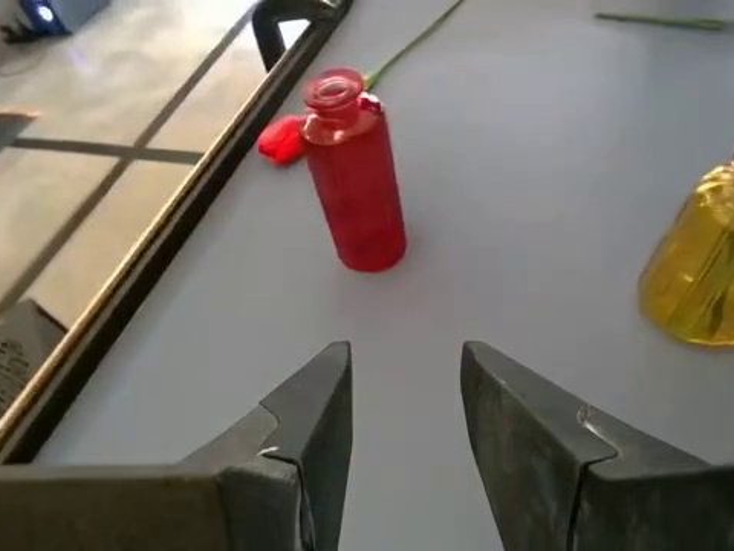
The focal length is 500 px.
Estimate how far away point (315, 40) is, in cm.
55.5
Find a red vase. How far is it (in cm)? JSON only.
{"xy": [344, 124], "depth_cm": 27.2}
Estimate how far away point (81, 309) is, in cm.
155.8
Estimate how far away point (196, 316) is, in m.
0.362
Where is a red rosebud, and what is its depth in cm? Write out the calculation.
Pixel: (280, 140)
Edges: (279, 118), (279, 164)
Apparent span = 164 − 118 = 46 px
True span ≈ 4.3 cm
Depth = focal length × true span ÷ apparent span = 500 × 4.3 ÷ 46 = 46.7 cm
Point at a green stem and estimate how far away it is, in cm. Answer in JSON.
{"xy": [378, 74], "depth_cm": 50.3}
